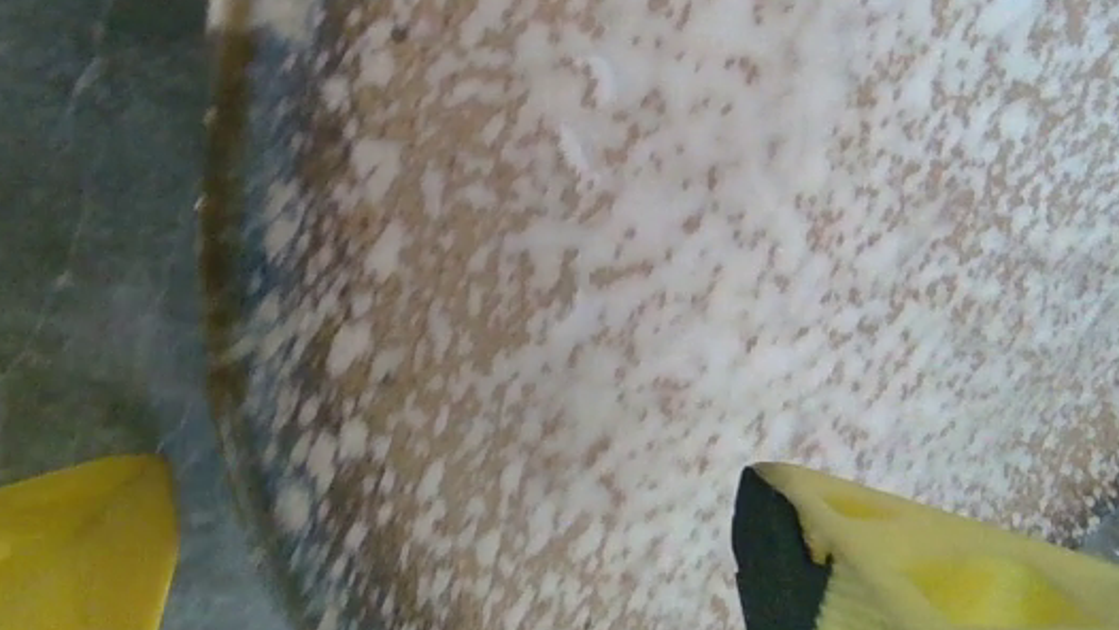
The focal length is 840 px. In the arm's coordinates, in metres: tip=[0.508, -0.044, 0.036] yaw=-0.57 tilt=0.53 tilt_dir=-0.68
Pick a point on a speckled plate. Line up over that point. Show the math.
Speckled plate: at (688, 113)
Where the gripper would land: (441, 494)
Offset right in the image: about 0.035 m
Offset up in the image: about 0.038 m
Image right, in the arm's axes = (cos(yaw), sin(yaw)) = (cos(-0.57), sin(-0.57)) = (0.842, -0.540)
Image up, in the arm's axes = (-sin(yaw), cos(yaw)) = (0.540, 0.842)
Move = offset right * image right + offset up * image up = 0.035 * (0.842, -0.540) + 0.038 * (0.540, 0.842) = (0.050, 0.013) m
Target = tip + move = (0.508, -0.044) + (0.050, 0.013) = (0.558, -0.031) m
Distance to move = sqrt(0.050^2 + 0.013^2) = 0.052 m
Lined up before moving (within 0.02 m)? 0.052 >= 0.02, so no
